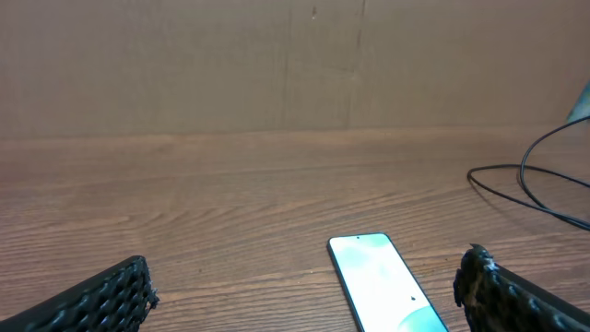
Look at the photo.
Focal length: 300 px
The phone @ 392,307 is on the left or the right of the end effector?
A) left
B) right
B

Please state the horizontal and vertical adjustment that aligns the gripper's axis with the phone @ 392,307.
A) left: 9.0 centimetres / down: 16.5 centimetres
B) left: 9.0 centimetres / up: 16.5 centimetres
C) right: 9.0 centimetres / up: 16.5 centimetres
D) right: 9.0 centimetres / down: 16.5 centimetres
D

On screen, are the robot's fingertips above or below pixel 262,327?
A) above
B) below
A

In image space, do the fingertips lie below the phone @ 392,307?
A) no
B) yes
A

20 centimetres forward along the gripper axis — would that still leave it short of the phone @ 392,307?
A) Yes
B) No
B

